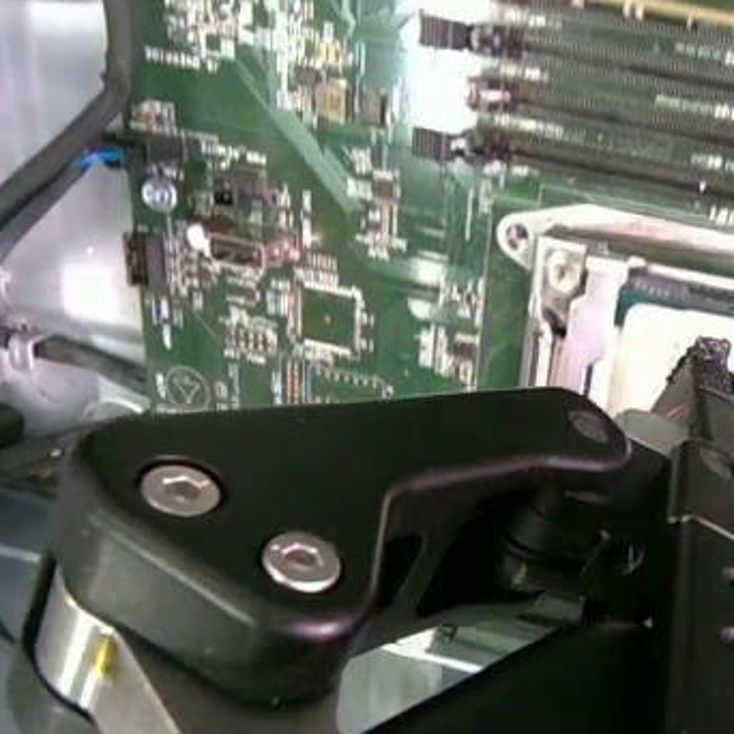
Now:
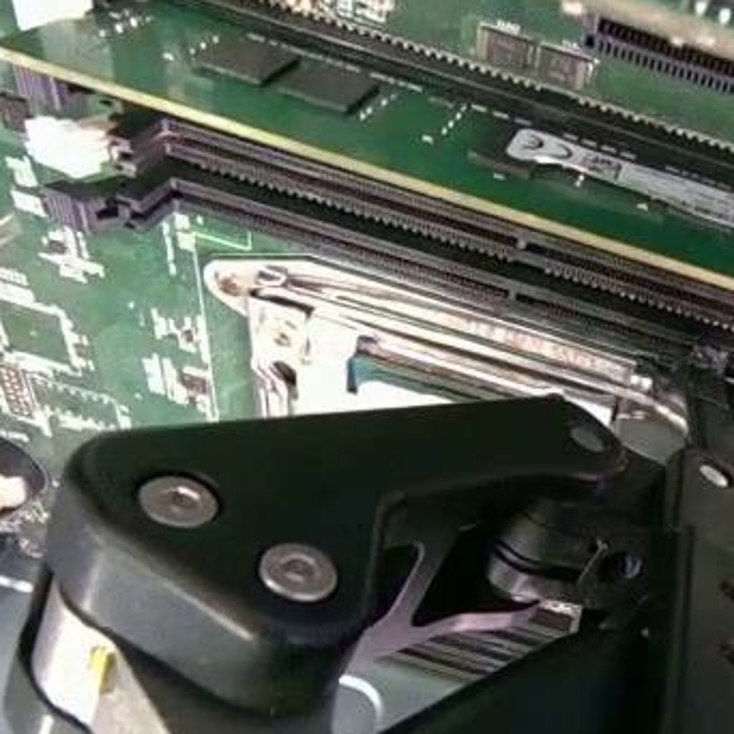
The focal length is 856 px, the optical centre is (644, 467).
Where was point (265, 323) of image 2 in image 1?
[549, 262]
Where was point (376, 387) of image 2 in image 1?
[639, 314]
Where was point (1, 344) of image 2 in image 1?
[294, 336]
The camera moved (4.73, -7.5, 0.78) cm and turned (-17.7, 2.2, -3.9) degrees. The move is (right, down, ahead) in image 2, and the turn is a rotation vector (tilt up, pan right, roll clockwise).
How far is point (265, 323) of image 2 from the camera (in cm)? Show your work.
Match in image 1: (549, 262)
Lens distortion: small
Without the rotation = (549, 262) rotated by (17.7, -2.2, 3.9) degrees = (526, -61)
Parallax in y = -61 - 323 = -384 px
Pixels from centre = -61 - 467 = -528 px
Depth = (focal length * move down - pixels from centre * move ahead) / parallax = (856 * (-7.5) - (-528) * 0.78) / (-384) = (-6420 - (-411.84)) / (-384) = -6008.16 / (-384) = 15.6 cm
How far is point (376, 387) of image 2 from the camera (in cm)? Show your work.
Match in image 1: (639, 314)
Lens distortion: small
Without the rotation = (639, 314) rotated by (17.7, -2.2, 3.9) degrees = (625, 14)
Parallax in y = 14 - 387 = -373 px
Pixels from centre = 14 - 467 = -453 px
Depth = (focal length * move down - pixels from centre * move ahead) / parallax = (856 * (-7.5) - (-453) * 0.78) / (-373) = (-6420 - (-353.34)) / (-373) = -6066.66 / (-373) = 16.3 cm
